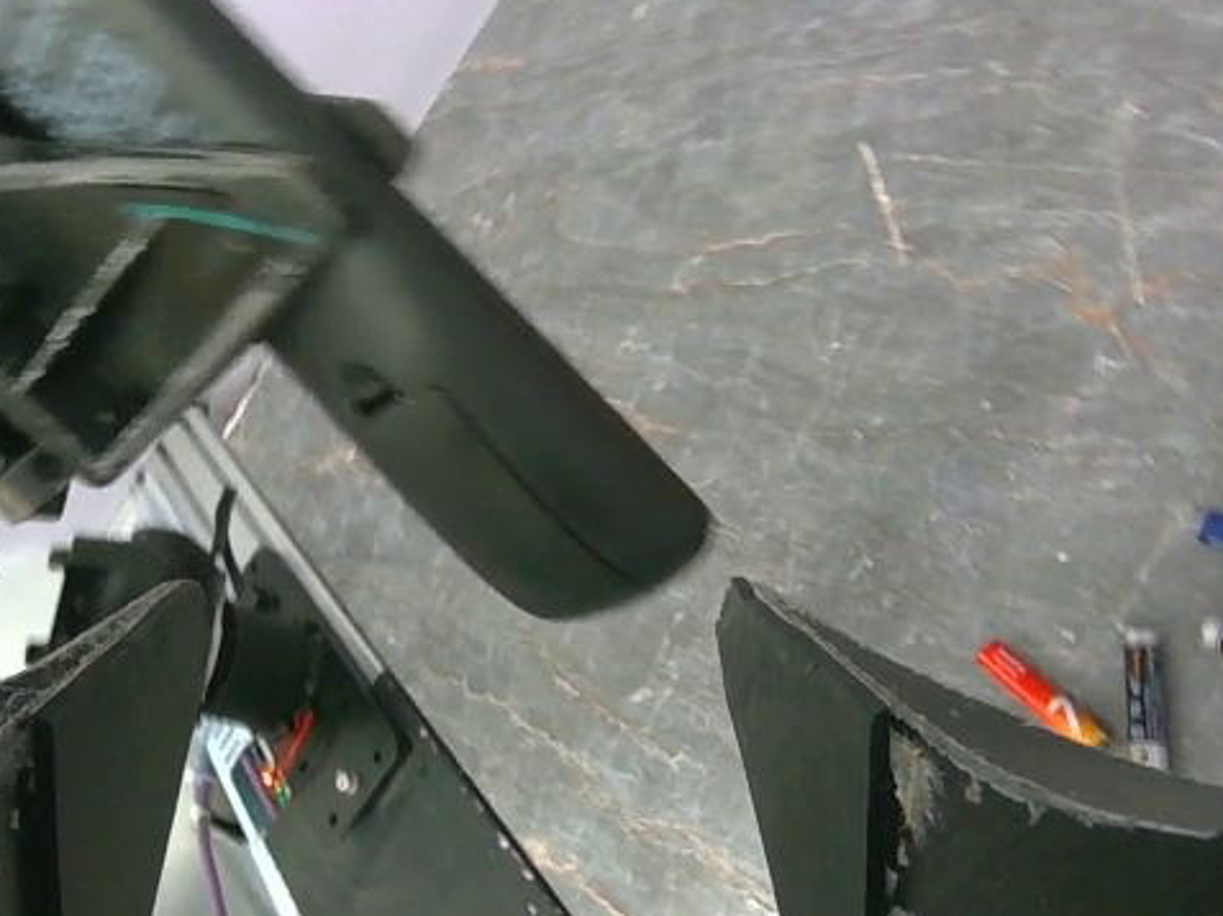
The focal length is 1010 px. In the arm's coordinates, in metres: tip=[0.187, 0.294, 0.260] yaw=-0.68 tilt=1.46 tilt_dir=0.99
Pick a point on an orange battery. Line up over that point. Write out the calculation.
Orange battery: at (1049, 704)
Spot straight below the gripper: (981, 839)
Error right in the picture ≈ 0.032 m
Error up in the picture ≈ 0.034 m
Picture right, in the arm's axes = (cos(yaw), sin(yaw)) = (cos(-0.68), sin(-0.68)) = (0.778, -0.629)
Picture up, in the arm's axes = (-sin(yaw), cos(yaw)) = (0.629, 0.778)
Move = error right × picture right + error up × picture up = 0.032 × (0.778, -0.629) + 0.034 × (0.629, 0.778) = (0.046, 0.006) m
Goal = tip + move = (0.187, 0.294) + (0.046, 0.006) = (0.233, 0.300) m
Distance to move = √(0.046² + 0.006²) = 0.046 m
Lined up before moving (within 0.02 m)? 0.046 ≥ 0.02, so no
